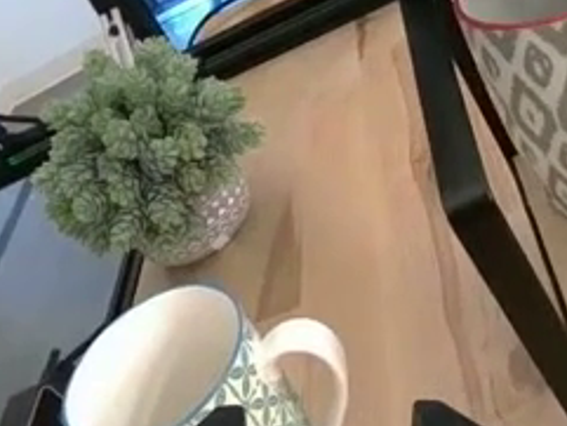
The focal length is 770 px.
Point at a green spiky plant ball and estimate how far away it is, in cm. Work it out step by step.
Position in the image: (156, 135)
Edges: (77, 239), (196, 64)
Span in the image = √((196 − 77)² + (239 − 64)²) = 212 px
Physical span ≈ 13.3 cm
Depth = focal length × physical span / span in the image = 770 × 13.3 / 212 = 48.3 cm
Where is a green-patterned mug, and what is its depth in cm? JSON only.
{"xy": [177, 363], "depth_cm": 34.2}
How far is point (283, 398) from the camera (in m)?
0.31
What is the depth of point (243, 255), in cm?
52.2
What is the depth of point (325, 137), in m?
0.57
